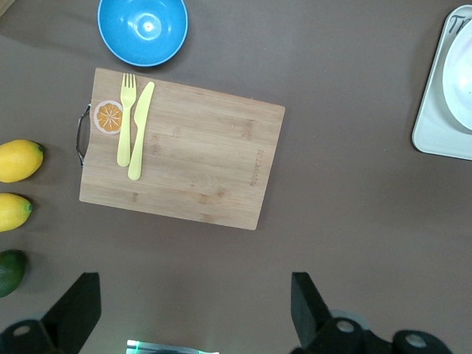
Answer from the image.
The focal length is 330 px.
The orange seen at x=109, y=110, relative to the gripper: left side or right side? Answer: Left
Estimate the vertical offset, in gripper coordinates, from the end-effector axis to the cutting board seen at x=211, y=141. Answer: Up by 0.054 m
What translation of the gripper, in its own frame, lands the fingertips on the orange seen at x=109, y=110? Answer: Left by 0.174 m, up by 0.106 m, forward by 0.398 m
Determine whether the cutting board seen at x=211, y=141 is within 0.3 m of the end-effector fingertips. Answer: Nope
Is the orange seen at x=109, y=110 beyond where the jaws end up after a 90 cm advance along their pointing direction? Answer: Nope
